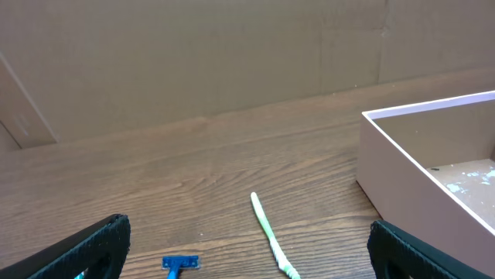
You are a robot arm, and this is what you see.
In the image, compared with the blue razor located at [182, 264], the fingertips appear higher.
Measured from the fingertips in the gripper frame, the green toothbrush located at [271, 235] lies 26mm right, 149mm down and 136mm forward.
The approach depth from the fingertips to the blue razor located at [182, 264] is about 108mm.
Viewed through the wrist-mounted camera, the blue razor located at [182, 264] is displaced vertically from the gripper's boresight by 161mm down.
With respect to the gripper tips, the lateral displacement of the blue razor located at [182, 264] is 69mm left.
